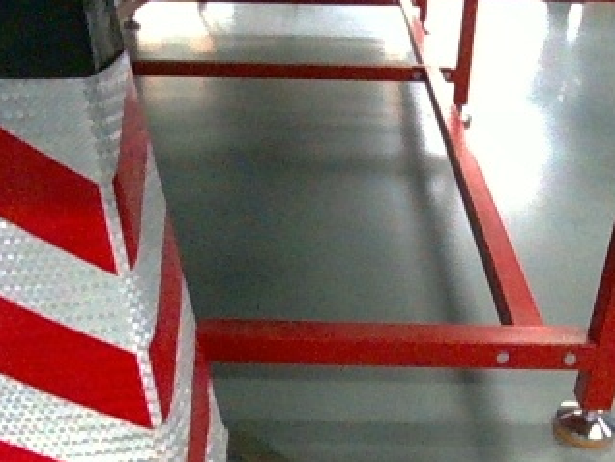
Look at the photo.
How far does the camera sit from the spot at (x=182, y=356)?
26.3 inches

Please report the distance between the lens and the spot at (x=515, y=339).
34.6 inches

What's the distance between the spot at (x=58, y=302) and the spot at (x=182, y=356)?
5.6 inches

